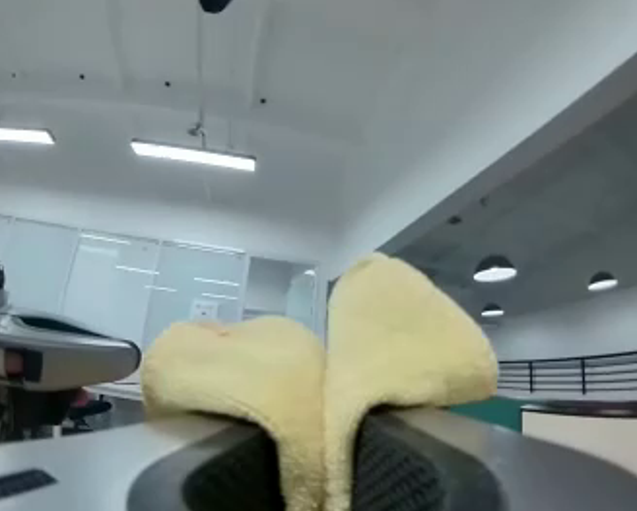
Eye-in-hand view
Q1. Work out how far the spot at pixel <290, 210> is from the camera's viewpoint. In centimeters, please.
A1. 396.7

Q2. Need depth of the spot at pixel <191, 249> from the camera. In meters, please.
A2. 3.397

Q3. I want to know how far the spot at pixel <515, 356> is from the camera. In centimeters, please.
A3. 700.1

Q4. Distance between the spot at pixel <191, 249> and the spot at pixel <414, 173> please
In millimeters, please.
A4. 2656

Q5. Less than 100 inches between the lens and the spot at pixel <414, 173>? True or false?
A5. true

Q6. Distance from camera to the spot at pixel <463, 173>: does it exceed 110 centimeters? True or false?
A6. true

